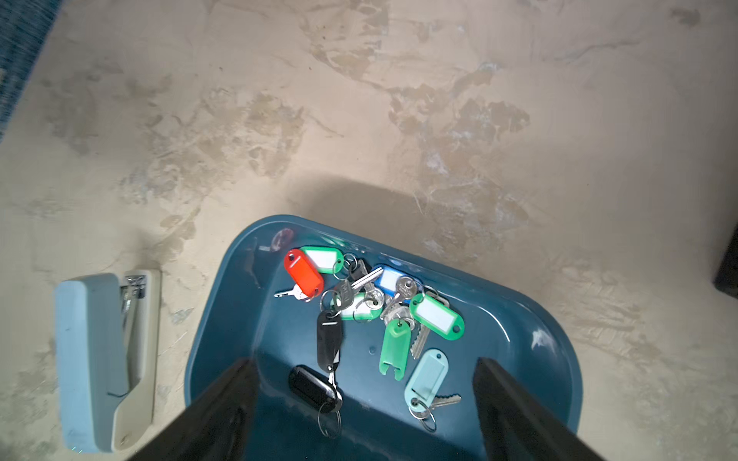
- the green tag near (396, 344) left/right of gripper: Right.
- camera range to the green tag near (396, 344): 22.6 centimetres.
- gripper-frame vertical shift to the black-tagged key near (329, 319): Down by 8.7 centimetres.
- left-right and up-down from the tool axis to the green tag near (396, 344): Right by 2.6 centimetres and down by 9.8 centimetres.
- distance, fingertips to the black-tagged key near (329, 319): 14.7 centimetres.
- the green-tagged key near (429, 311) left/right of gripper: Right.
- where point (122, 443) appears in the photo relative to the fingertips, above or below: Below.
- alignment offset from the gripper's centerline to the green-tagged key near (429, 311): Right by 5.3 centimetres and down by 6.9 centimetres.
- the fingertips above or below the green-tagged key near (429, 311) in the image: Below.
